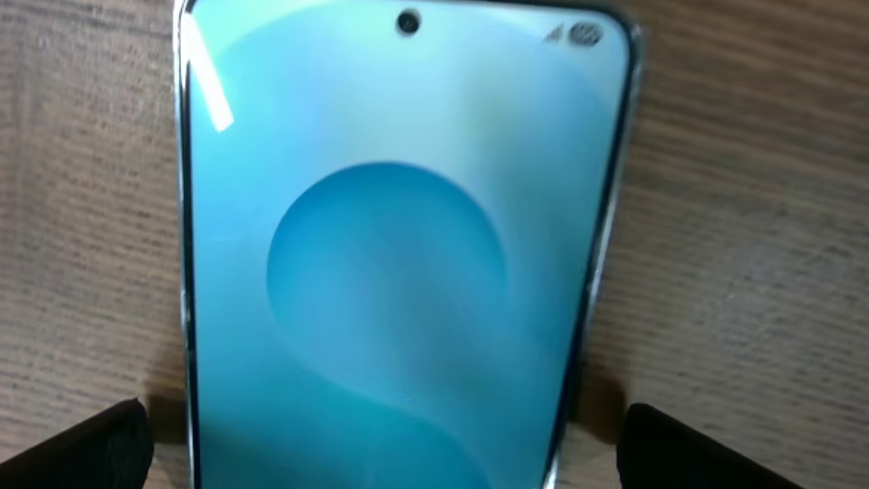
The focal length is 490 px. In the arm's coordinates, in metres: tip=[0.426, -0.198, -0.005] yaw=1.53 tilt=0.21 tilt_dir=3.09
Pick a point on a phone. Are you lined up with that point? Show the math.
Phone: pixel (402, 120)
Where the gripper would land: (387, 428)
Gap right in the image ≈ 0.003 m
Gap up in the image ≈ 0.058 m
Image right, in the arm's axes = (cos(yaw), sin(yaw)) = (cos(1.53), sin(1.53)) = (0.041, 0.999)
Image up, in the arm's axes = (-sin(yaw), cos(yaw)) = (-0.999, 0.041)
Move = gap right · image right + gap up · image up = 0.003 · (0.041, 0.999) + 0.058 · (-0.999, 0.041) = (-0.058, 0.005) m
New position = tip + move = (0.426, -0.198) + (-0.058, 0.005) = (0.368, -0.193) m
Length of the move = √((-0.058)² + 0.005²) = 0.058 m
Lined up (within 0.02 m)? 0.058 ≥ 0.02, so no
